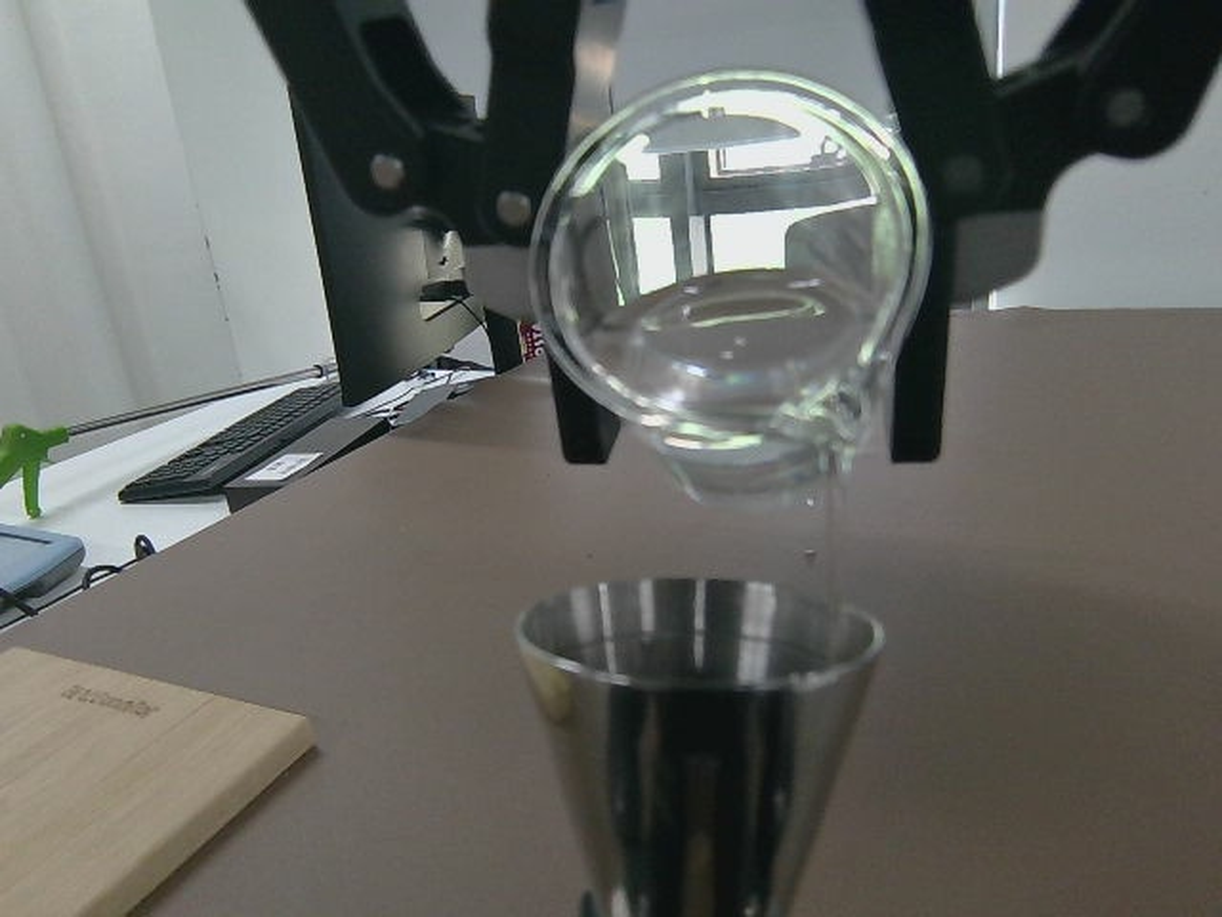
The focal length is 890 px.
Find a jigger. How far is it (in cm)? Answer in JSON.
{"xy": [697, 702], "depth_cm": 9.5}
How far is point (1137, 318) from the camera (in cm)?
106.0
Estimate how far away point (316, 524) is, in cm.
72.4
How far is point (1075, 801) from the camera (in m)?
0.360
